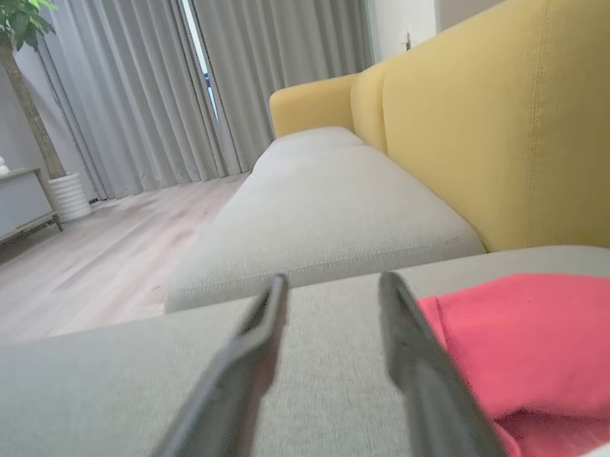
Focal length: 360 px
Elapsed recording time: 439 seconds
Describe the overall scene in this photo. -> The view looks along a sofa with grey seats and a yellow back, with a piece of pinkish-red fabric lying on the seat at the lower right. Behind it are long grey curtains and a pale wood floor, with a potted plant and a low cabinet on the left. Two dark gripper fingers reach in from the bottom of the frame.
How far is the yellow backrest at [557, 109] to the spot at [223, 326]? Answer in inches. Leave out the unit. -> 19.1
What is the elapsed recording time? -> The elapsed recording time is 439 seconds.
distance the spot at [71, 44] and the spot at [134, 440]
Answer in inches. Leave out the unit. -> 161.4
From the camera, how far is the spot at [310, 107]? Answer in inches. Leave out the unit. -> 105.6
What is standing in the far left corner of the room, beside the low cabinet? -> It is a tall potted plant with green leaves in a white pot.
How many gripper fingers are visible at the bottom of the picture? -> Two fingers.
